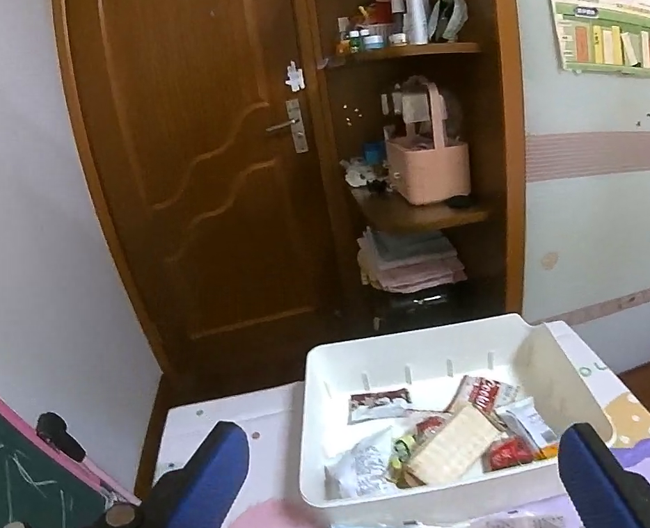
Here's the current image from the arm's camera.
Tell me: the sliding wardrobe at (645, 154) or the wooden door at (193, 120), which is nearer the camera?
Going with the sliding wardrobe.
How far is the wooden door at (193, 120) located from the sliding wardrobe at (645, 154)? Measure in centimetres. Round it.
About 143 cm.
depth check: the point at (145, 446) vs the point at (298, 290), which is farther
The point at (298, 290) is farther.
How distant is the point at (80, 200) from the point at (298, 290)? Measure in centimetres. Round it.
Estimated: 93 cm.
